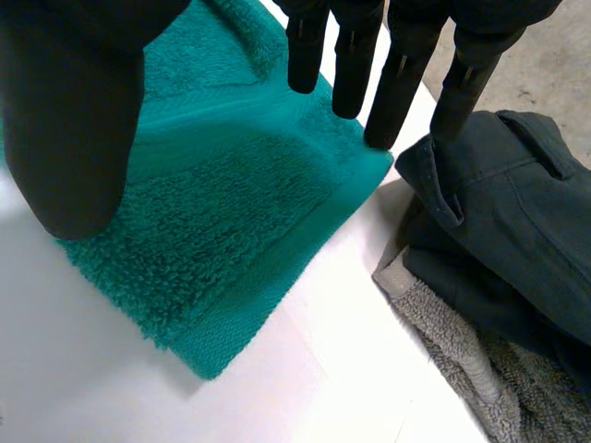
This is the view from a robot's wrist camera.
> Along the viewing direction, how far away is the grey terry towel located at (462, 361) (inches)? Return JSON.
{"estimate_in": 8.7}
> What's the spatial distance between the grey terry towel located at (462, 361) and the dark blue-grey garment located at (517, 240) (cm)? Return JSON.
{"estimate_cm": 8.6}
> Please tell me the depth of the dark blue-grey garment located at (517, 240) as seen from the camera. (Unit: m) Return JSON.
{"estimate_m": 0.183}
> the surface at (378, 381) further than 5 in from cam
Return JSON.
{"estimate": true}
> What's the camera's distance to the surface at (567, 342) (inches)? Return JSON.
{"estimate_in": 8.0}
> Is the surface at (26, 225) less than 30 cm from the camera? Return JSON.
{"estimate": true}
